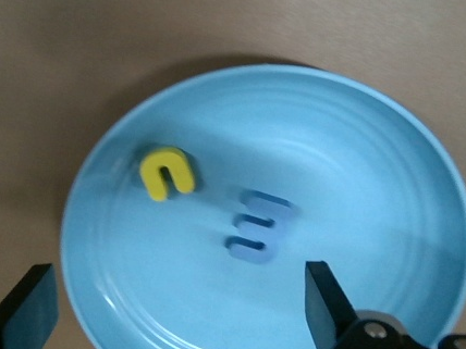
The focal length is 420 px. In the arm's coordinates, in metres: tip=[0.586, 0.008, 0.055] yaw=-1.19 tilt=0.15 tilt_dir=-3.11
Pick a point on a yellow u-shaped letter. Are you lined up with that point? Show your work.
Yellow u-shaped letter: at (171, 159)
Where the gripper would land: (192, 203)
Error right in the picture ≈ -0.009 m
Error up in the picture ≈ 0.027 m
Picture right, in the arm's axes = (cos(yaw), sin(yaw)) = (cos(-1.19), sin(-1.19)) = (0.372, -0.928)
Picture up, in the arm's axes = (-sin(yaw), cos(yaw)) = (0.928, 0.372)
Move = error right * picture right + error up * picture up = -0.009 * (0.372, -0.928) + 0.027 * (0.928, 0.372) = (0.022, 0.018) m
Target = tip + move = (0.586, 0.008) + (0.022, 0.018) = (0.608, 0.026) m
Length of the move = sqrt(0.022^2 + 0.018^2) = 0.028 m
Lined up (within 0.02 m)? 0.028 >= 0.02, so no
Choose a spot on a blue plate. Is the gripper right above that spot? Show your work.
Blue plate: at (169, 298)
Where the gripper would land: (192, 203)
Error right in the picture ≈ -0.014 m
Error up in the picture ≈ -0.056 m
Picture right, in the arm's axes = (cos(yaw), sin(yaw)) = (cos(-1.19), sin(-1.19)) = (0.372, -0.928)
Picture up, in the arm's axes = (-sin(yaw), cos(yaw)) = (0.928, 0.372)
Move = error right * picture right + error up * picture up = -0.014 * (0.372, -0.928) + (-0.056) * (0.928, 0.372) = (-0.057, -0.008) m
Target = tip + move = (0.586, 0.008) + (-0.057, -0.008) = (0.529, 0.000) m
Length of the move = sqrt((-0.057)^2 + (-0.008)^2) = 0.058 m
Lined up (within 0.02 m)? 0.058 >= 0.02, so no
